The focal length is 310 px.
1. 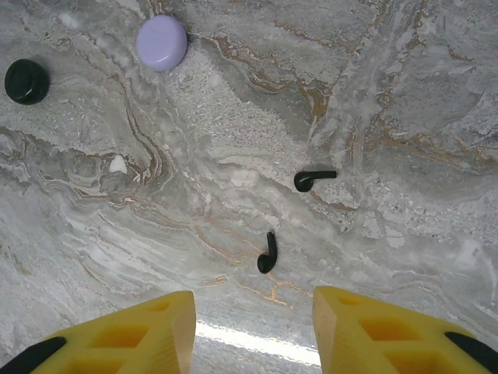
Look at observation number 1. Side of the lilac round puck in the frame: left.
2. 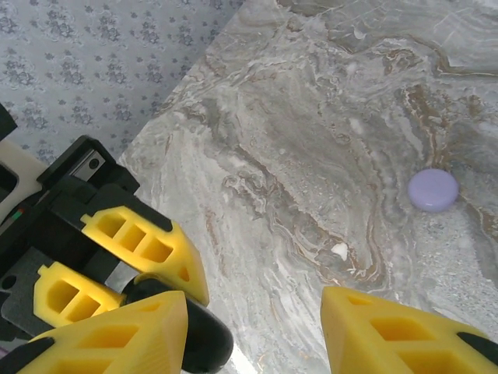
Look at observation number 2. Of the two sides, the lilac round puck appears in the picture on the right.
